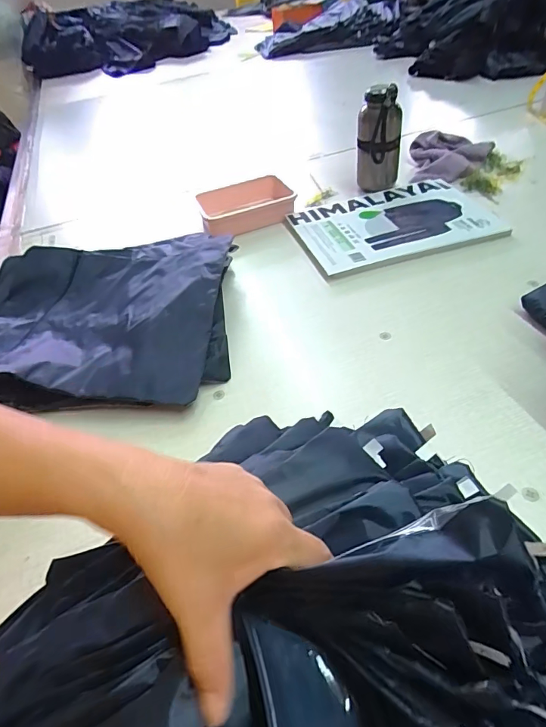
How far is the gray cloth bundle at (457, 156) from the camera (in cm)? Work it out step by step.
Opposite edges: (408, 149), (491, 152)
Real span ≈ 16.9 cm
Span in the image = √((491 - 408)² + (152 - 149)²) = 83 px
Focal length ≈ 440 px
Depth = focal length × real span / span in the image = 440 × 16.9 / 83 = 89.6 cm
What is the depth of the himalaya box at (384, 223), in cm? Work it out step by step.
Opposite edges: (286, 221), (510, 233)
Real span ≈ 38.5 cm
Span in the image = √((510 - 286)² + (233 - 221)²) = 224 px
Depth = focal length × real span / span in the image = 440 × 38.5 / 224 = 75.6 cm
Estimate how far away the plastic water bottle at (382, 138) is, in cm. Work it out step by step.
Opposite edges: (381, 84), (376, 192)
Real span ≈ 20.0 cm
Span in the image = √((381 - 376)² + (192 - 84)²) = 108 px
Depth = focal length × real span / span in the image = 440 × 20.0 / 108 = 81.5 cm
